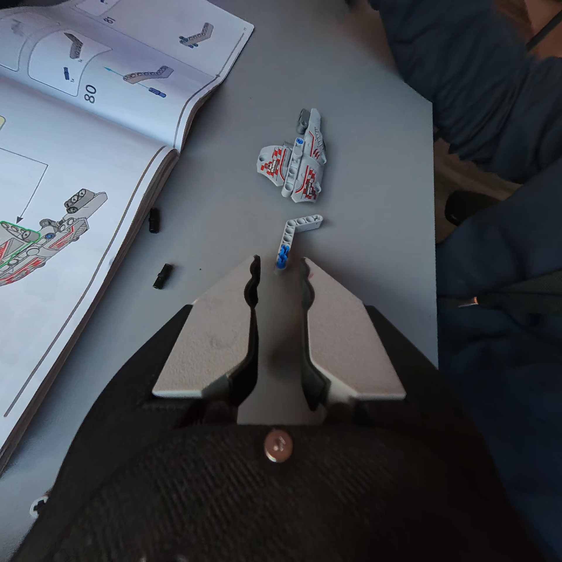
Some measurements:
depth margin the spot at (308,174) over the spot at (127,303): 1.9 inches.
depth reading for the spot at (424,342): 7.3 inches.
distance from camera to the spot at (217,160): 7.2 inches.
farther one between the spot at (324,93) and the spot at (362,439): The spot at (324,93).
